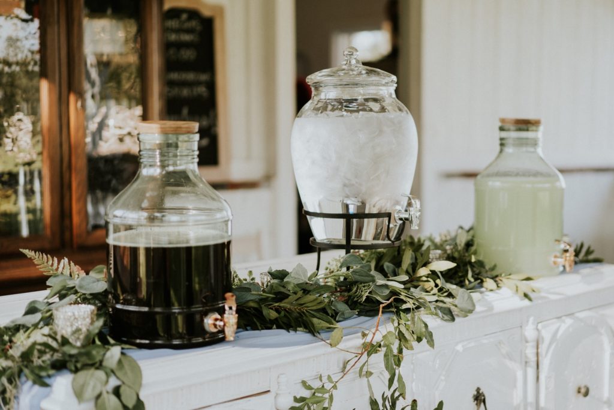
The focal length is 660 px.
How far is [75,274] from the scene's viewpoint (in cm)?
108

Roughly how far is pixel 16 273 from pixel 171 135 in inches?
87.0

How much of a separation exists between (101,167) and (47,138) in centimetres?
28

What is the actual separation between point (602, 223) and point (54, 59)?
421 cm

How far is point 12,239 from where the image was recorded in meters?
2.87

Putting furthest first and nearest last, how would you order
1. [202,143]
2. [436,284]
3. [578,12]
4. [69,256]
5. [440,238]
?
[578,12] → [202,143] → [69,256] → [440,238] → [436,284]

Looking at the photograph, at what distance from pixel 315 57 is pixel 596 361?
4576mm

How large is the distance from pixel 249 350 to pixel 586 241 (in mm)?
4707

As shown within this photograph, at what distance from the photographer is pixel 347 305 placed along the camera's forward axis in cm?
112

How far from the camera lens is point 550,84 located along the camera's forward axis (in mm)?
4680

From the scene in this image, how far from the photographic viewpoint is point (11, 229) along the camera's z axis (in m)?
2.86

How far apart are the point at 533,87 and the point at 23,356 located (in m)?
4.33

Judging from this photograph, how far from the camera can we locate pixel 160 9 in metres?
3.24

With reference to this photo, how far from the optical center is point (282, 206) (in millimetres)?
3779

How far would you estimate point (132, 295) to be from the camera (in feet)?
3.01

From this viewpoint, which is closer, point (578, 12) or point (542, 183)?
point (542, 183)

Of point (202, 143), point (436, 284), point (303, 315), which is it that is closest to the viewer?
point (303, 315)

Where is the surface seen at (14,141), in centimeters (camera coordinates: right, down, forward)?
(-125, -27, 284)

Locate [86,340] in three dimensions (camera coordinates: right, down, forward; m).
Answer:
(-0.28, 0.17, 0.84)

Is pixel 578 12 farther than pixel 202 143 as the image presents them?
Yes

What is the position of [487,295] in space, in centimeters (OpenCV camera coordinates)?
(36, 18, 132)

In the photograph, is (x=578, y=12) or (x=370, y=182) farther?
(x=578, y=12)

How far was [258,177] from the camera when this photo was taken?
3.74 meters
